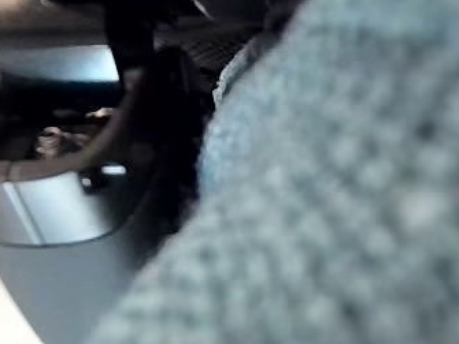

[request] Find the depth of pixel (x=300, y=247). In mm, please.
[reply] 52 millimeters
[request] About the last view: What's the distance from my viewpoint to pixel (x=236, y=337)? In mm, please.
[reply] 66 millimeters
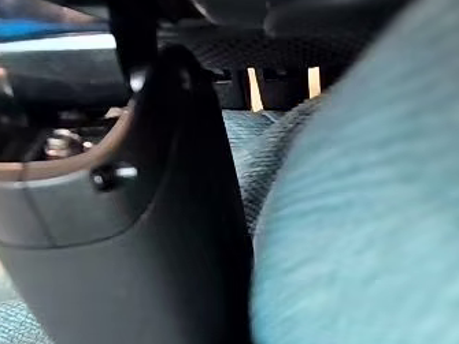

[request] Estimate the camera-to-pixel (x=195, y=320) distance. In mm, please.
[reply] 66 millimeters
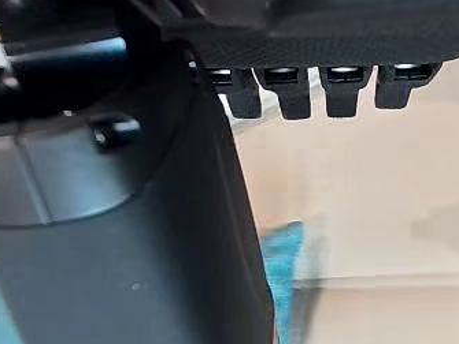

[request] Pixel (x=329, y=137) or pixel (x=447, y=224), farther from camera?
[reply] pixel (x=329, y=137)
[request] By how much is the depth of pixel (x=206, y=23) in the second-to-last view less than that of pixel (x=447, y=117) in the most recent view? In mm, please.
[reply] 158 millimeters
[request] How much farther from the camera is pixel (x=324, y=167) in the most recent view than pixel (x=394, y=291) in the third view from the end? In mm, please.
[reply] 237 millimeters
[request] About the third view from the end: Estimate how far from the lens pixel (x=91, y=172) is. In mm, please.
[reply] 52 millimeters
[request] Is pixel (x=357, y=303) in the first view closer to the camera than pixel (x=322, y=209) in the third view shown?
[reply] yes
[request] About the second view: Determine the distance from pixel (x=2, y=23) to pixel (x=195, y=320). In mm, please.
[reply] 50 millimeters
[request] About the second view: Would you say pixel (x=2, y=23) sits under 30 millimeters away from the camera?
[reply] no
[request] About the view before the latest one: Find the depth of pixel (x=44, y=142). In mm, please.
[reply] 62 millimeters
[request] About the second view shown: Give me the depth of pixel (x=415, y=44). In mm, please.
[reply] 52 millimeters
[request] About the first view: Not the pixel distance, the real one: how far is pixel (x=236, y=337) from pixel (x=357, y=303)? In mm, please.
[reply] 20 millimeters
